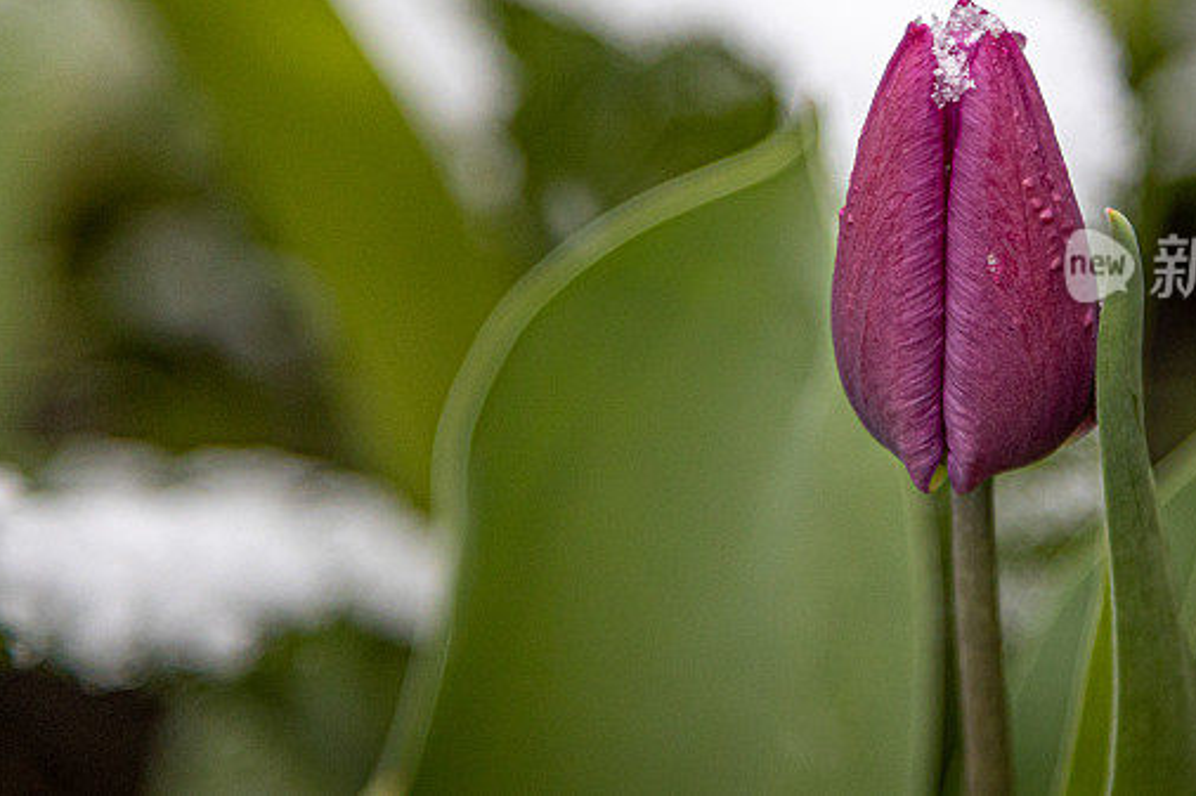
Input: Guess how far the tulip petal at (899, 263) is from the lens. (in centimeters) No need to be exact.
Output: 22
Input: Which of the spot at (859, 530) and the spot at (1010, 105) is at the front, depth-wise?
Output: spot at (1010, 105)
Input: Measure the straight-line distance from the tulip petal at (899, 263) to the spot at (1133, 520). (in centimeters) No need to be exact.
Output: 4
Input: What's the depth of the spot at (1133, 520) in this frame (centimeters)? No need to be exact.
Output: 22
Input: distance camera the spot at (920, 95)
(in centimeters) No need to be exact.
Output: 21
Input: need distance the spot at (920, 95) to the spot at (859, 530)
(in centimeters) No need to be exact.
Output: 9
